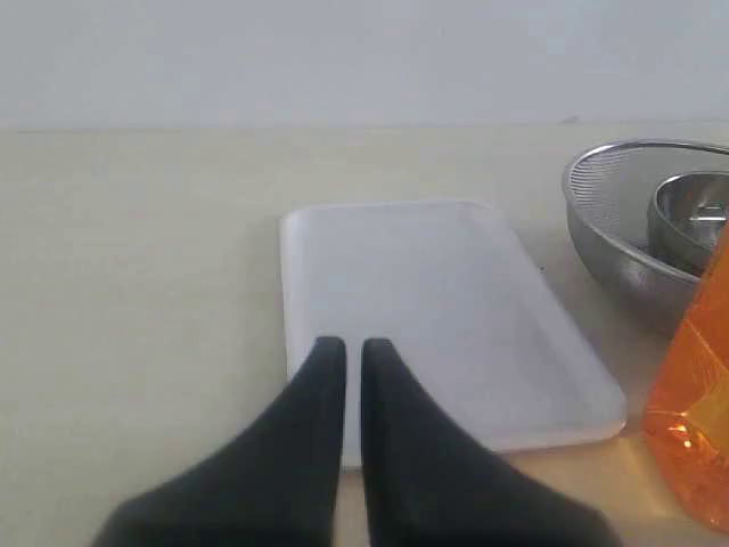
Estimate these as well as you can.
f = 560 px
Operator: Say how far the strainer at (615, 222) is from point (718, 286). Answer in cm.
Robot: around 19.7 cm
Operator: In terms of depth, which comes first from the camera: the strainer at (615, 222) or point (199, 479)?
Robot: point (199, 479)
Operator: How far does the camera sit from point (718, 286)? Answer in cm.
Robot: around 25.6 cm
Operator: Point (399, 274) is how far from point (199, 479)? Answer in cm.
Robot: around 36.7 cm
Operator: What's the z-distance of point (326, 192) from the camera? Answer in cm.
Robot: around 53.8 cm
